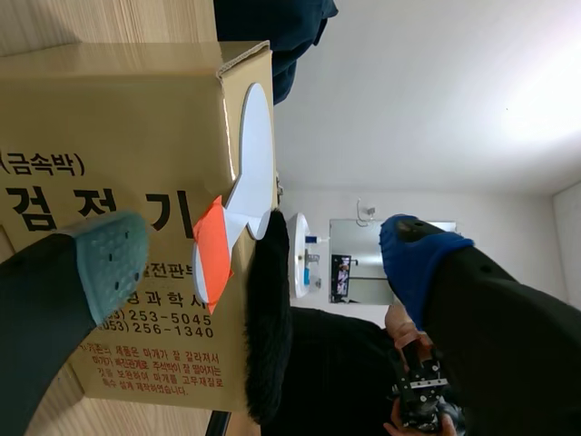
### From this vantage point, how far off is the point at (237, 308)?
5.9 in

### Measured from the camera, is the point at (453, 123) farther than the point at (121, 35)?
Yes

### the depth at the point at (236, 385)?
6.9 in

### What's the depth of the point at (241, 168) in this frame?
5.2 in

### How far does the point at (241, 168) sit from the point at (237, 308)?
2.4 in

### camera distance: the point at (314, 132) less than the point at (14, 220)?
No

